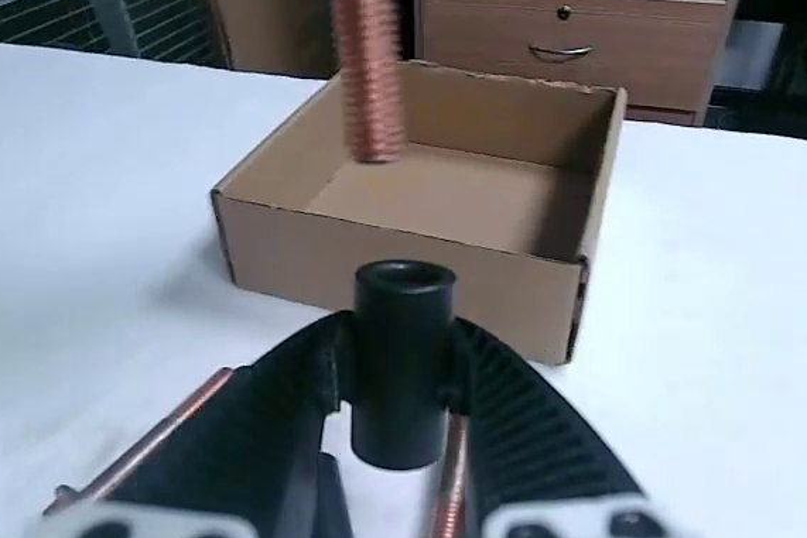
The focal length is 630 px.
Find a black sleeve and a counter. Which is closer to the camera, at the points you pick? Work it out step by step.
Black sleeve: at (403, 374), depth ≈ 12.5 cm
Counter: at (84, 181), depth ≈ 36.7 cm
Depths: 12.5 < 36.7
Closer: black sleeve
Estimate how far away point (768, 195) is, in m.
0.351
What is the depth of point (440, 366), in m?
0.128
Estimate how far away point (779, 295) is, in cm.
28.6
